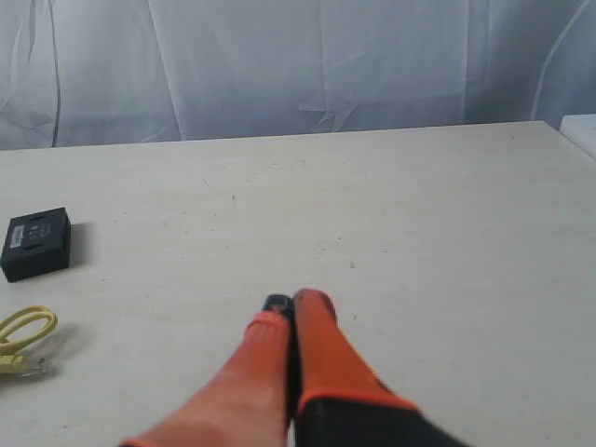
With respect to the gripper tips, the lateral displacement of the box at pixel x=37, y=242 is 244 millimetres left.
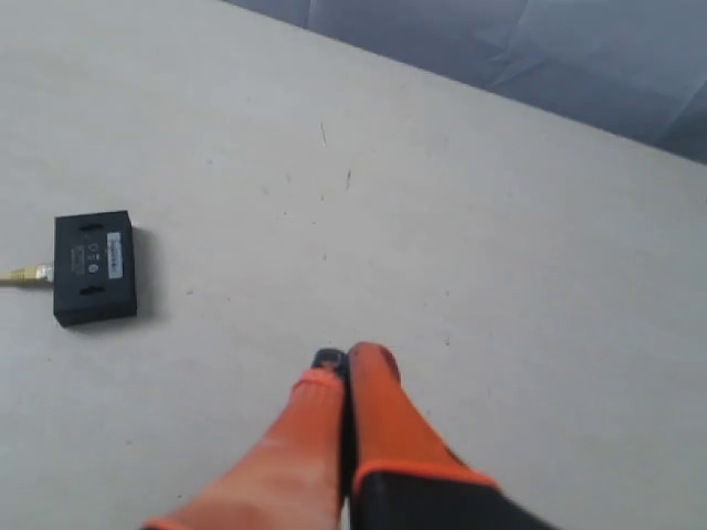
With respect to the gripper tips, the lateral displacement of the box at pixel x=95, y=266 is 187 millimetres left.
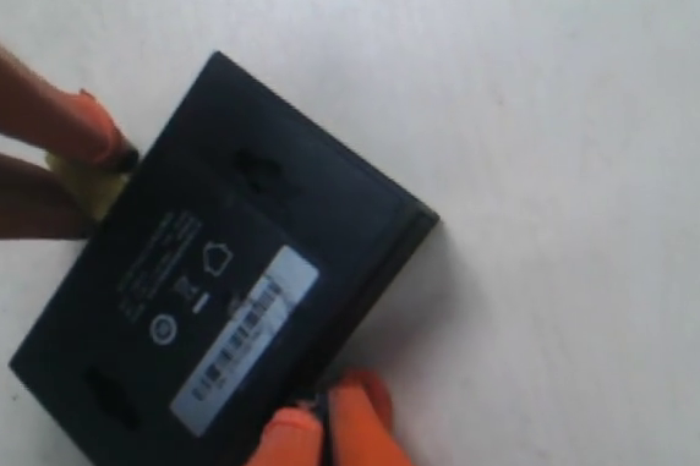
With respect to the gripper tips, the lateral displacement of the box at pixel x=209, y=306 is 22 millimetres left.
